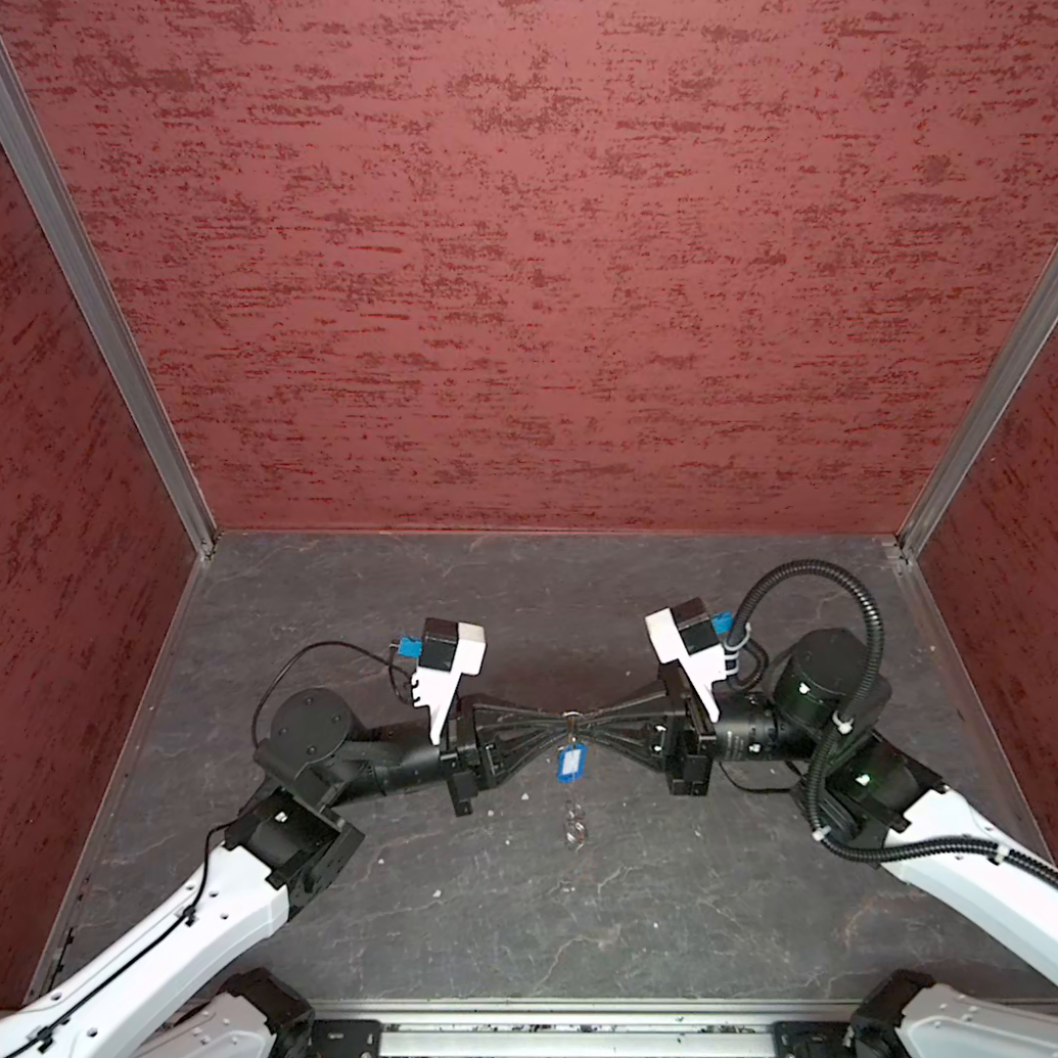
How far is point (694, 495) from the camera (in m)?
1.206
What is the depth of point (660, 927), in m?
0.846
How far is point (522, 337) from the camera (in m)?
0.987
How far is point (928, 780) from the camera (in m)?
0.549
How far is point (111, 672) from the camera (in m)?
1.013
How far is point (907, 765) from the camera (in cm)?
56.3
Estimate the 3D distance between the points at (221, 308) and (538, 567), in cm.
57.9
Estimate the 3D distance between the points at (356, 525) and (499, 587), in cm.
28.4
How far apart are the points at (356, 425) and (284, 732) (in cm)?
68.4
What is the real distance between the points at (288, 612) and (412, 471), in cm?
29.2
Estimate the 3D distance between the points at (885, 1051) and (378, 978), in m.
0.504
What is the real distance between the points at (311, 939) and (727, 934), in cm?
47.1
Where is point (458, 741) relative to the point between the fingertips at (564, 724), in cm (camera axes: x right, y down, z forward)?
-8.3, 0.5, -5.1
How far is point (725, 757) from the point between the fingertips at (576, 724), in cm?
12.2
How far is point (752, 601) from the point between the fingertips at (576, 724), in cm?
17.9
